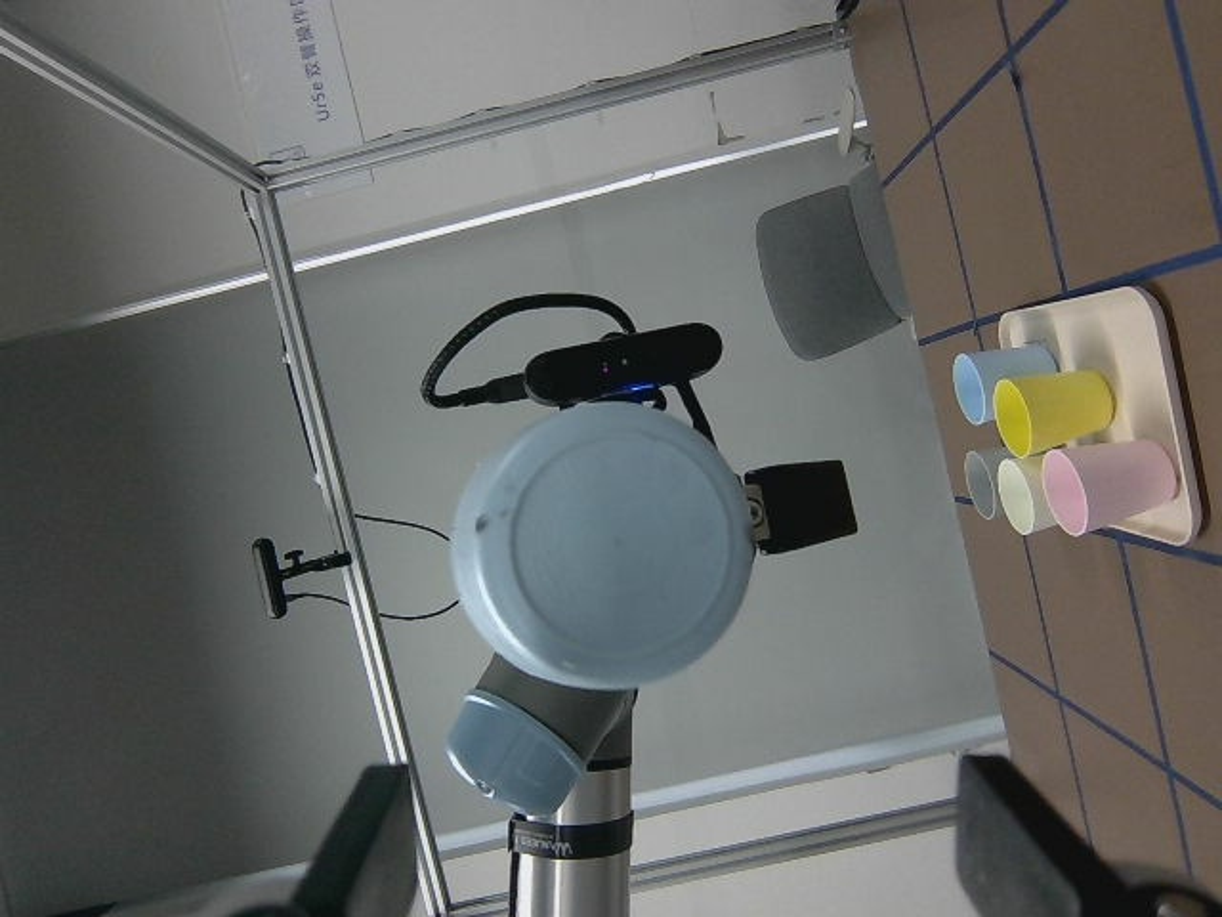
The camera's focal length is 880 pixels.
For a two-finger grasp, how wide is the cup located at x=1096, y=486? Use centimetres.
6.8 cm.
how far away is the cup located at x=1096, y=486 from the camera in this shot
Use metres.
0.740 m.
